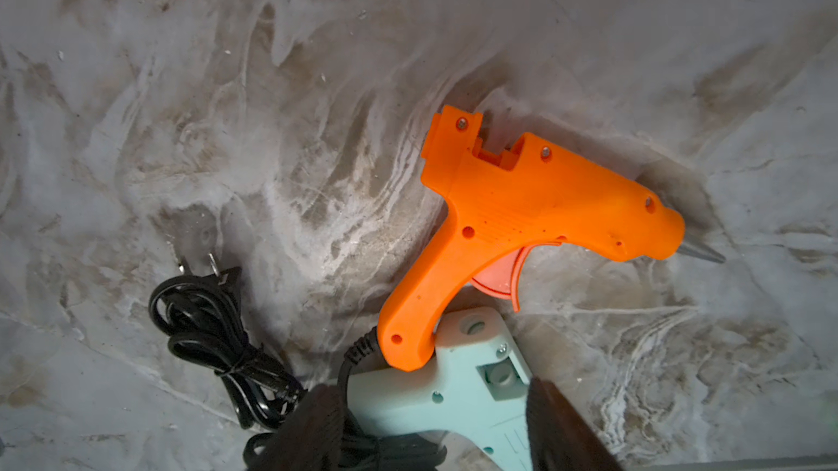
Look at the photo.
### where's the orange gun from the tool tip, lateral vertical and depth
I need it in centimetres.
3.4 cm to the right / 2.7 cm up / 5.7 cm forward

